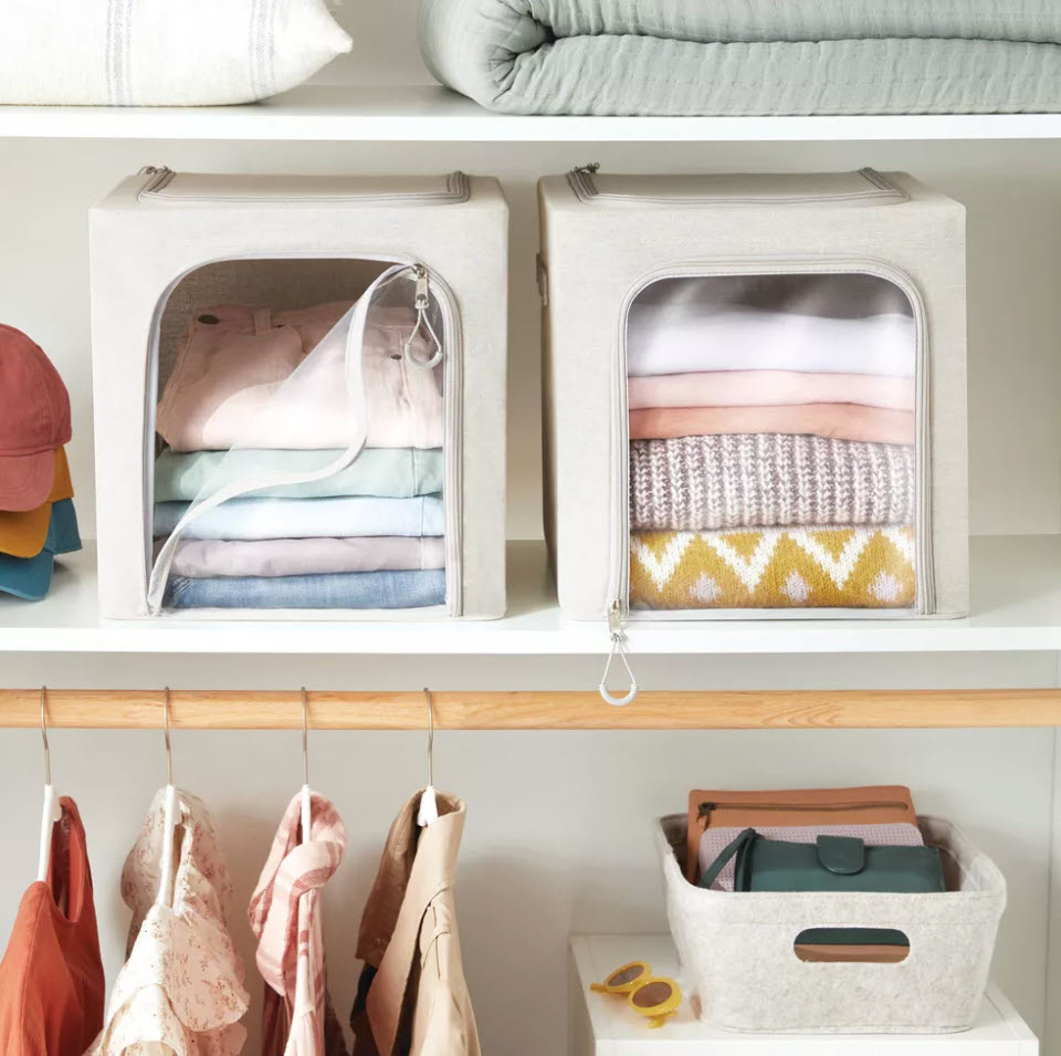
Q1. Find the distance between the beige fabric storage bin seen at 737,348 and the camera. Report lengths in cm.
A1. 170.9 centimetres.

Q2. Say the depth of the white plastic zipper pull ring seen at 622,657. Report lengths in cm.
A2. 177.5 centimetres.

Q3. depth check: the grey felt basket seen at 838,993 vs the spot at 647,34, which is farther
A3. The grey felt basket seen at 838,993.

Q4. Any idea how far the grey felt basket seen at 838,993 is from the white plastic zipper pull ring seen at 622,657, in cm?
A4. 40.3 centimetres.

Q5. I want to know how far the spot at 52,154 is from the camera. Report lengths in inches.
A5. 77.9 inches.

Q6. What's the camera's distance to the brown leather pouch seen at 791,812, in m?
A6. 2.033 metres.

